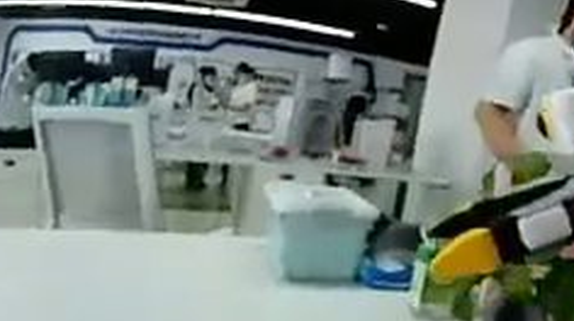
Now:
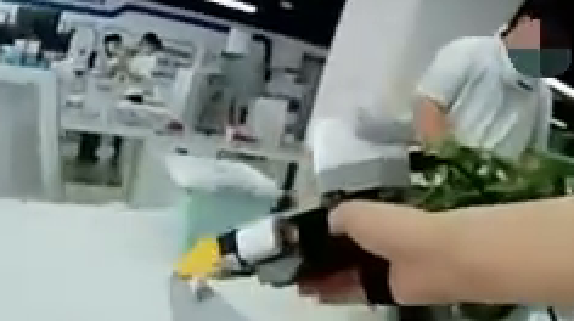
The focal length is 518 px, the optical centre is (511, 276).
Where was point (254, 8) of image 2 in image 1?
[351, 33]
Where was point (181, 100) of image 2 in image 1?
[284, 127]
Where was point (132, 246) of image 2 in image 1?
[231, 271]
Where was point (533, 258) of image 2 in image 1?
moved
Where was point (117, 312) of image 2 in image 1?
out of view
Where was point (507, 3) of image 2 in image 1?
out of view
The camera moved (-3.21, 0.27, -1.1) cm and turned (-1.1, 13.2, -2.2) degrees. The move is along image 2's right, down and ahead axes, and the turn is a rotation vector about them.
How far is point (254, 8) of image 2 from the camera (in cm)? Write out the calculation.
Same point in image 1: (351, 33)
Lens distortion: too large to triangulate
Depth by eye ≈ 492.6 cm
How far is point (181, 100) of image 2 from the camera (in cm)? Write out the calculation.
Same point in image 1: (284, 127)
Lens distortion: too large to triangulate
Depth by eye ≈ 285.2 cm
